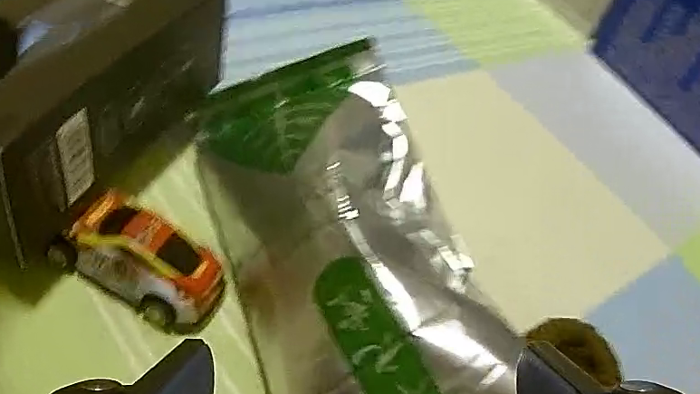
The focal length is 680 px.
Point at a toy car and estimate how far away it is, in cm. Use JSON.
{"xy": [145, 257], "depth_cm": 20.0}
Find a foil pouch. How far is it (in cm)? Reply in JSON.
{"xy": [376, 289], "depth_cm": 19.0}
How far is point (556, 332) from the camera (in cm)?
23.6
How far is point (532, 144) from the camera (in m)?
0.339
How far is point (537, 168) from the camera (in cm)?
32.5
